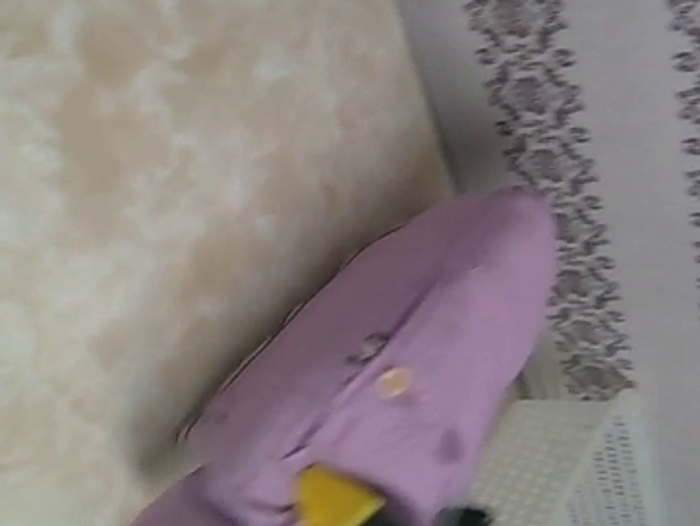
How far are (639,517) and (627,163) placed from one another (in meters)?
0.438

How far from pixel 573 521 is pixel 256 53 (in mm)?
663

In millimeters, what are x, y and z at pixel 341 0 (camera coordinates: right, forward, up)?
(-5, 460, 162)

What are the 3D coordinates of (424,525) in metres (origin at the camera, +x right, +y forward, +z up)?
(0.038, 0.402, -0.134)

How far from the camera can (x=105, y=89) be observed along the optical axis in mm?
356

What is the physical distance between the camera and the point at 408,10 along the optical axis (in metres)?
0.504

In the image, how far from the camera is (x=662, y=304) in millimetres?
581

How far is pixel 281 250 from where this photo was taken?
46.7cm

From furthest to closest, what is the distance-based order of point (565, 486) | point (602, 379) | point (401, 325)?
point (602, 379) → point (565, 486) → point (401, 325)

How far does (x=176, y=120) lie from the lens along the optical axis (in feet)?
1.278

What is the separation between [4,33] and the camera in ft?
1.033

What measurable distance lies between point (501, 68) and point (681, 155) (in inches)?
5.07

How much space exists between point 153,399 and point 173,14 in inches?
8.04

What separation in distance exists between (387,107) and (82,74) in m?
0.226

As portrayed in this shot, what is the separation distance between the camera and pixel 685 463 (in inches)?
27.74

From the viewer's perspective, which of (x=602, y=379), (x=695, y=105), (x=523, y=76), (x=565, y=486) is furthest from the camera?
(x=602, y=379)

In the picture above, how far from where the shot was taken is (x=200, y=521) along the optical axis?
14.30 inches

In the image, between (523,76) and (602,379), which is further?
(602,379)

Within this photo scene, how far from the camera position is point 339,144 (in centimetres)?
48.5

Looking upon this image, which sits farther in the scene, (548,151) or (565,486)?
(565,486)

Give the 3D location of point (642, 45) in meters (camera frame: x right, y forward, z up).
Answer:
(0.173, 0.441, 0.128)

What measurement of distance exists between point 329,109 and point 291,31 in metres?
0.058

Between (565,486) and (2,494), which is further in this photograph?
(565,486)
